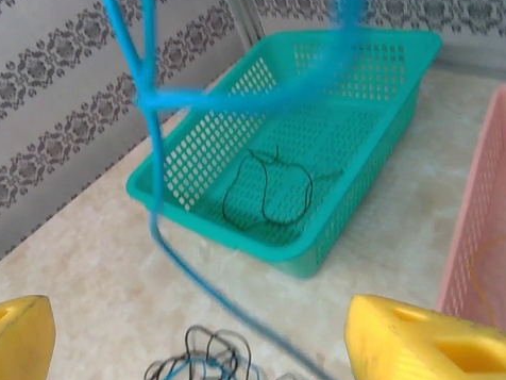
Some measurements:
**Project the fingertip-to-pink basket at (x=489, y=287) vector onto the approach axis: how long is it, in centimeters? Return JSON.**
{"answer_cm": 20.7}

**Left or right: which way must the jaws travel to line up with the pink basket? Return JSON.**
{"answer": "right"}

